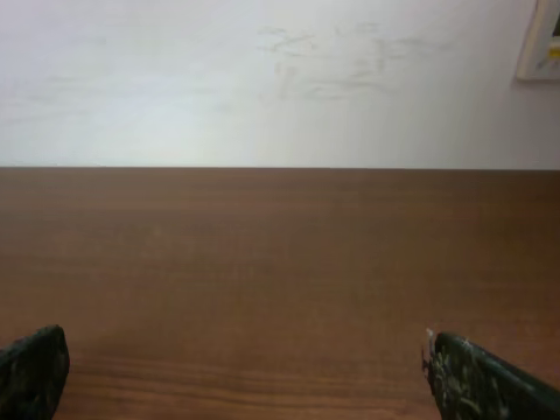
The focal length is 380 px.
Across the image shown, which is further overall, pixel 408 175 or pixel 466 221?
pixel 408 175

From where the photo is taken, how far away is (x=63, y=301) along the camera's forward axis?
346 mm

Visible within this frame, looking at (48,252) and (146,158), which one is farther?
(146,158)

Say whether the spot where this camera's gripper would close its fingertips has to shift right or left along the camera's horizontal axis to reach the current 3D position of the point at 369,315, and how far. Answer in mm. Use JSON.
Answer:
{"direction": "right", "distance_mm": 85}

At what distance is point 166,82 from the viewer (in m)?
0.56

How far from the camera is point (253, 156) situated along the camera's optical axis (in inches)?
24.40

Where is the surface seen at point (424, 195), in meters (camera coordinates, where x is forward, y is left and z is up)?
(0.545, -0.201, 0.020)

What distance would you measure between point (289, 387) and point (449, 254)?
243mm

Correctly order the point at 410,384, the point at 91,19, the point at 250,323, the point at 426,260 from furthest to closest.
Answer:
the point at 91,19 → the point at 426,260 → the point at 250,323 → the point at 410,384

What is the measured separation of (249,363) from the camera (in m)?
0.29

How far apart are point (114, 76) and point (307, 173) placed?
332 millimetres

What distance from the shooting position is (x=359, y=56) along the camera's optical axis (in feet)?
1.79

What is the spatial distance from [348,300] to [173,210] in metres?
0.26

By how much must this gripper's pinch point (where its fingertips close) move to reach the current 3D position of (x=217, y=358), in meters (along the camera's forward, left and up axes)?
(0.201, 0.042, -0.083)

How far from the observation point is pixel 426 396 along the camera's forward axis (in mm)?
274

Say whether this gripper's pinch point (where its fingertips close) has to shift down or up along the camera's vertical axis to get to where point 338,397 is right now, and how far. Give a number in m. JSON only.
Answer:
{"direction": "down", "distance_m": 0.098}

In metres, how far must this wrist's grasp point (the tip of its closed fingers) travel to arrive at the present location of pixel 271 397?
0.20

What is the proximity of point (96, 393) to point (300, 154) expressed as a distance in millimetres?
449

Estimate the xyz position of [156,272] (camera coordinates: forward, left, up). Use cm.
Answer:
(38.7, 12.9, -6.5)

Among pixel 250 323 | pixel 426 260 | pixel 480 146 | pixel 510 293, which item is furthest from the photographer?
pixel 480 146

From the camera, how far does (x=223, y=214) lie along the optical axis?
0.49 m

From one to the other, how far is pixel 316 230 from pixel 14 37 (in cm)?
52.5

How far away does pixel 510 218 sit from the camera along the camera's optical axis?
0.49m

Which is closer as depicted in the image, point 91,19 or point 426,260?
point 426,260

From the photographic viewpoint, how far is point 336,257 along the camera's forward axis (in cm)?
41.5

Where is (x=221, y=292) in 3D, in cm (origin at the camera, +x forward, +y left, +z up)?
(36.2, 5.7, -7.9)

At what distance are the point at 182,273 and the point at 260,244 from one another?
0.315 feet
